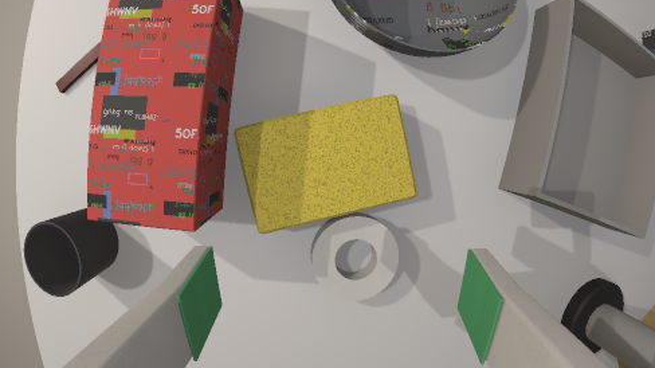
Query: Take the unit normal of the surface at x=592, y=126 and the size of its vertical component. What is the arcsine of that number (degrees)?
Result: about 90 degrees
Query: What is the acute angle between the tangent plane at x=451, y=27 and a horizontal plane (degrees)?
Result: about 40 degrees
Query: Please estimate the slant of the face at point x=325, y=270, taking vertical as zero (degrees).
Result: about 90 degrees
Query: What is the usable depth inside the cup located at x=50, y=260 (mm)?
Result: about 58 millimetres
